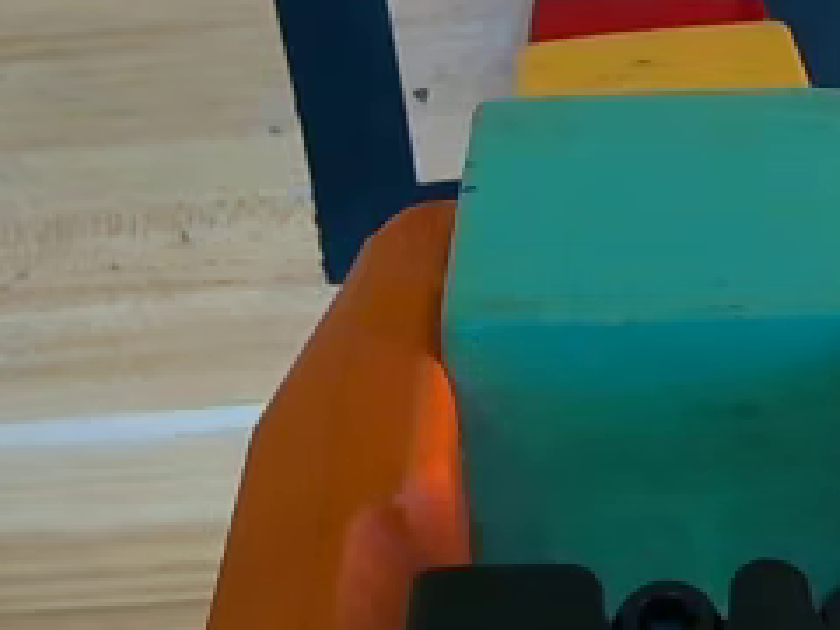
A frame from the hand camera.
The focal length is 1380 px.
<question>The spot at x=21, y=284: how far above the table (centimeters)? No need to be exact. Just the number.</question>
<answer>0</answer>
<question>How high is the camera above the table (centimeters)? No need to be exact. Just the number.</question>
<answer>23</answer>
